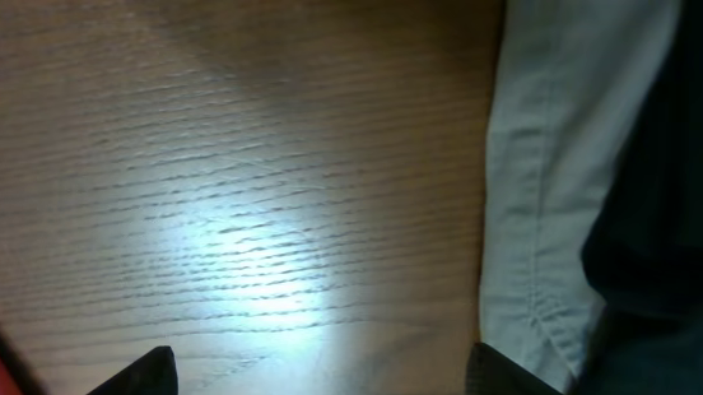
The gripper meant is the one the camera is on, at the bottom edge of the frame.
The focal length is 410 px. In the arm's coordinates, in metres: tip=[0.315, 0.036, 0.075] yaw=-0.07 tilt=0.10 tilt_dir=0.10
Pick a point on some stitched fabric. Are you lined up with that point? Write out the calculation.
Stitched fabric: at (583, 49)
Spot straight below the gripper: (297, 225)
Error right in the picture ≈ 0.100 m
Error up in the picture ≈ 0.070 m
Picture right, in the arm's axes = (cos(yaw), sin(yaw)) = (cos(-0.07), sin(-0.07)) = (0.998, -0.070)
Picture up, in the arm's axes = (-sin(yaw), cos(yaw)) = (0.070, 0.998)
Move = error right * picture right + error up * picture up = 0.100 * (0.998, -0.070) + 0.070 * (0.070, 0.998) = (0.105, 0.063) m
Goal = tip + move = (0.315, 0.036) + (0.105, 0.063) = (0.420, 0.099) m
Length of the move = sqrt(0.105^2 + 0.063^2) = 0.122 m
Lined up (within 0.02 m)? 0.122 >= 0.02, so no
